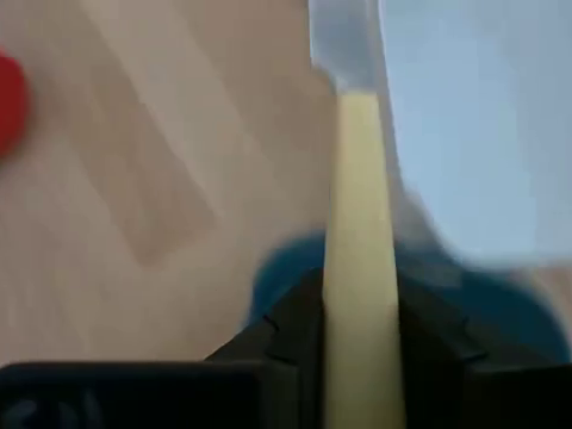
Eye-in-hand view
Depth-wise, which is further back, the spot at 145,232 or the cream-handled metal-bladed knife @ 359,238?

The spot at 145,232 sits farther back.

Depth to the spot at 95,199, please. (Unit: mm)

Approximately 221 mm.

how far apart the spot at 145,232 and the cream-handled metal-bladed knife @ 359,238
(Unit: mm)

My estimate is 161 mm.

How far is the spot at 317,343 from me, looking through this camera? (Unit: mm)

Estimated at 75 mm.

